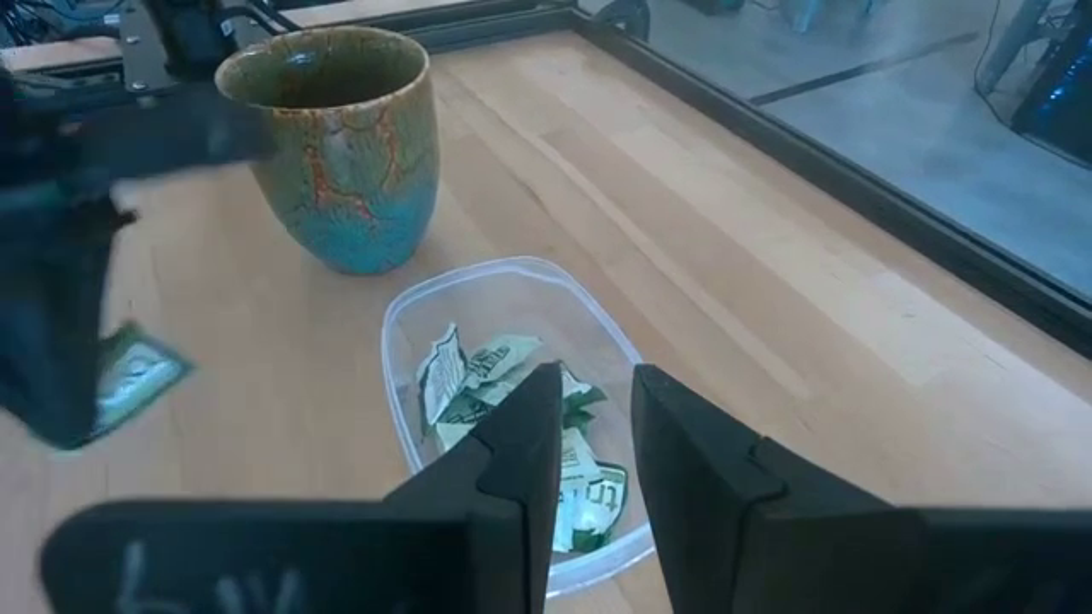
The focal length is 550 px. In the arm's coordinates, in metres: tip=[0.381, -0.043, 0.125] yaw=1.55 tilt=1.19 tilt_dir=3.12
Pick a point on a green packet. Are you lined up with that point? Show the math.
Green packet: at (130, 374)
Spot straight below the gripper: (582, 581)
Gap right in the image ~ -0.166 m
Gap up in the image ~ 0.066 m
Image right, in the arm's axes = (cos(yaw), sin(yaw)) = (cos(1.55), sin(1.55)) = (0.021, 1.000)
Image up, in the arm's axes = (-sin(yaw), cos(yaw)) = (-1.000, 0.021)
Move = gap right * image right + gap up * image up = -0.166 * (0.021, 1.000) + 0.066 * (-1.000, 0.021) = (-0.069, -0.165) m
Target = tip + move = (0.381, -0.043) + (-0.069, -0.165) = (0.312, -0.208) m
Distance to move = sqrt((-0.069)**2 + (-0.165)**2) = 0.179 m
Lined up (within 0.02 m)? 0.179 >= 0.02, so no
